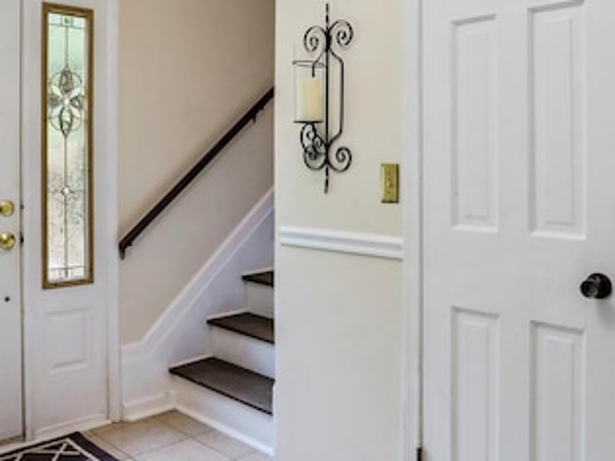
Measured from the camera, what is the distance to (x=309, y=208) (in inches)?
99.9

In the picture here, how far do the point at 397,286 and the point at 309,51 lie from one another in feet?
2.89

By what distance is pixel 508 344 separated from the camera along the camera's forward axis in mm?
2030

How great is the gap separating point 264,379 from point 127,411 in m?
0.67

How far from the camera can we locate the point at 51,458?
9.84ft

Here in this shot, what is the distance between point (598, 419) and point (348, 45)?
1.34 meters

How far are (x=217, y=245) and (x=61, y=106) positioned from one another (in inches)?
44.5

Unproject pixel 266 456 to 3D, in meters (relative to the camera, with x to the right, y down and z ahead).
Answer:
(-0.18, 0.93, 3.05)

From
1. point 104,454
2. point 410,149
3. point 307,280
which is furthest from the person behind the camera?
point 104,454

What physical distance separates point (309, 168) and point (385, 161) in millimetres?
346

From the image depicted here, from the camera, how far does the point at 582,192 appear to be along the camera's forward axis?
6.04ft

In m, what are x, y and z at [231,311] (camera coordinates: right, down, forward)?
(-0.42, 0.43, 3.85)

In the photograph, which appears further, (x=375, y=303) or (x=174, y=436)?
(x=174, y=436)

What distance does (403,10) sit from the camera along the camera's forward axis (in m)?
2.15

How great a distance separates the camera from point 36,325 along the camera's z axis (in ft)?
10.2

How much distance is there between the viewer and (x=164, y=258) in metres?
3.55

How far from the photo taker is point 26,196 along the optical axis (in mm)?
3007

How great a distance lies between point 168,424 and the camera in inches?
133

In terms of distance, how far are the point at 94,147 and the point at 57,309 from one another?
0.75 metres

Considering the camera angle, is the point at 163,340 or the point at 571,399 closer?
the point at 571,399

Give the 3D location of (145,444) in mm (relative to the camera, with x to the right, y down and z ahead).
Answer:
(-712, 920, 3154)

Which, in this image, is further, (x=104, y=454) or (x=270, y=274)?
(x=270, y=274)

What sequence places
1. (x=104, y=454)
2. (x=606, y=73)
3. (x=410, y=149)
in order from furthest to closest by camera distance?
(x=104, y=454) > (x=410, y=149) > (x=606, y=73)
